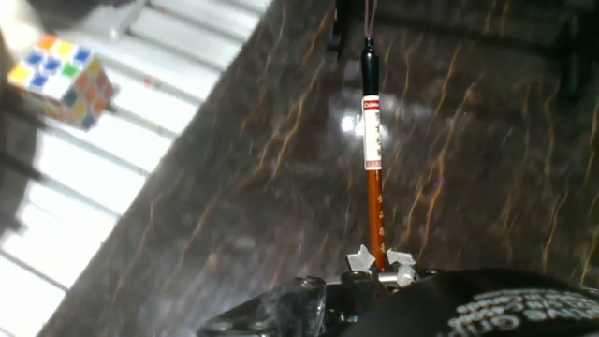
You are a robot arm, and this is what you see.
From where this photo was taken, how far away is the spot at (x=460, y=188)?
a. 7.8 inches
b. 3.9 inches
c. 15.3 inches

c.

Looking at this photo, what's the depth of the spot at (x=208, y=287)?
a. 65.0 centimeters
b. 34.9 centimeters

b.

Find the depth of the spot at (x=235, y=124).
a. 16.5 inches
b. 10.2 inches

a.

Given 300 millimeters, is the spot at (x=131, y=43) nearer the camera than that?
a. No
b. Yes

a.

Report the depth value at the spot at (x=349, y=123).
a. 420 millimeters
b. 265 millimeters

a.

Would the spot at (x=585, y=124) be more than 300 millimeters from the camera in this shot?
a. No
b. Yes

b.

